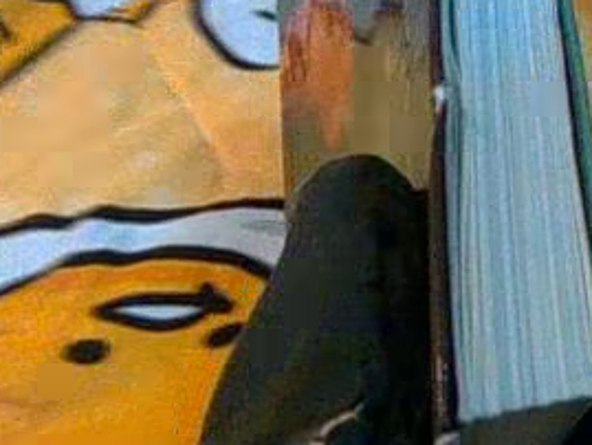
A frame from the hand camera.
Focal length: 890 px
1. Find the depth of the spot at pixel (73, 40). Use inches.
~16.4 in.
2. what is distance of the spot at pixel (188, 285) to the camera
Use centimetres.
~28.6 cm.
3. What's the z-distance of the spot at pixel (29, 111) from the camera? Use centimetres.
~37.7 cm.
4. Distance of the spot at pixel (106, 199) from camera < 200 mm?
No.
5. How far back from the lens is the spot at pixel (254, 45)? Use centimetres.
~39.0 cm.
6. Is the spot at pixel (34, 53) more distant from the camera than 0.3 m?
Yes.
